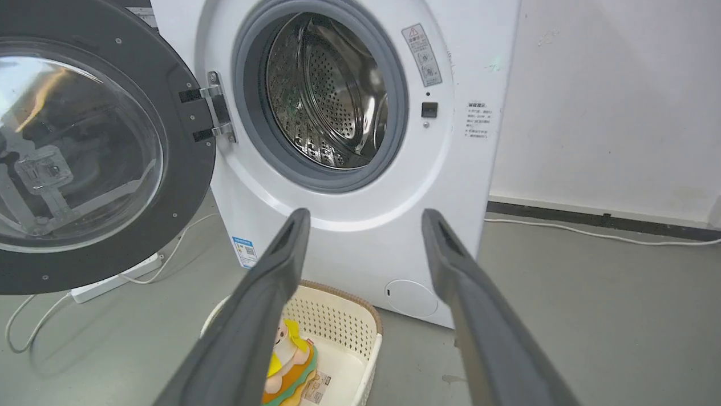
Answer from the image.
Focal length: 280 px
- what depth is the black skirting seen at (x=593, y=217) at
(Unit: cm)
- That's 87.4 centimeters.
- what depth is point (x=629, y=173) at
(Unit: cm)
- That's 78.5 centimeters.
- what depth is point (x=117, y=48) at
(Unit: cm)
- That's 40.2 centimeters.
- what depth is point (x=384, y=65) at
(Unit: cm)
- That's 39.6 centimeters.
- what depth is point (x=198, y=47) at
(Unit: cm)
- That's 49.7 centimeters.
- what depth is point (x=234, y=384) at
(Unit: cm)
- That's 5.5 centimeters.
